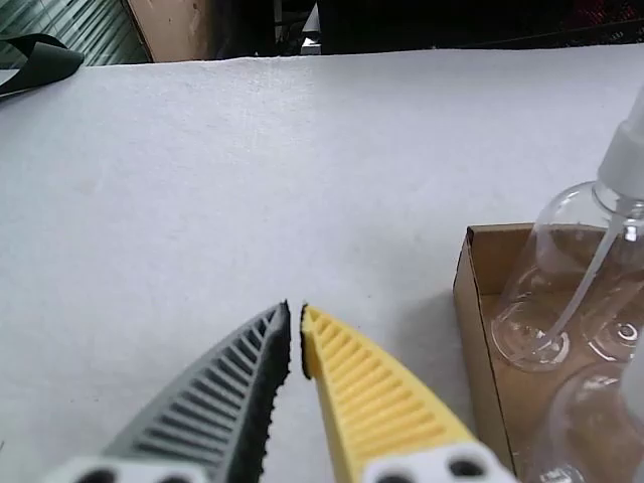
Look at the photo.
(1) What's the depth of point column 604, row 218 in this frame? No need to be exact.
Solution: 15 centimetres
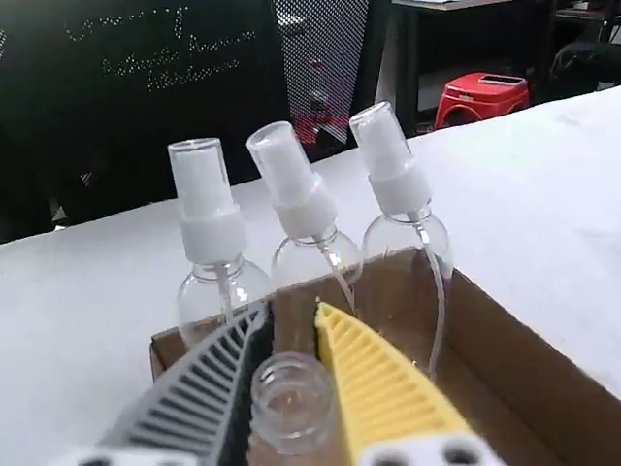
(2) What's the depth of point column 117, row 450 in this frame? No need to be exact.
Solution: 7 centimetres
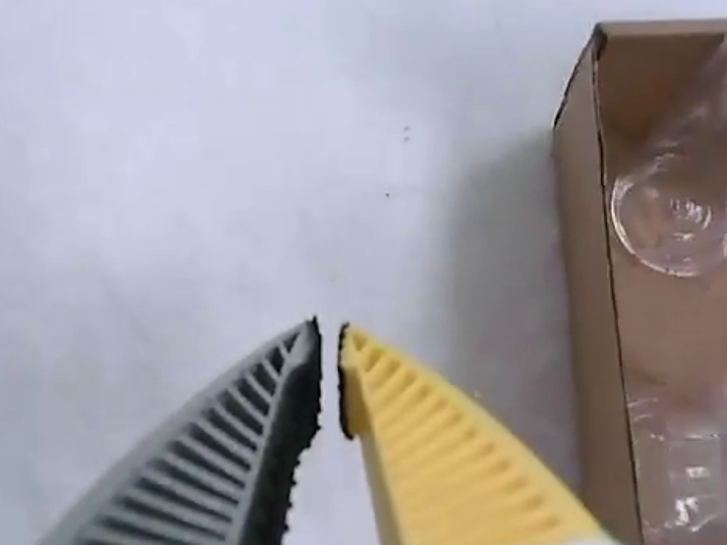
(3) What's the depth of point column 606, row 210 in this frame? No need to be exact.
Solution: 16 centimetres
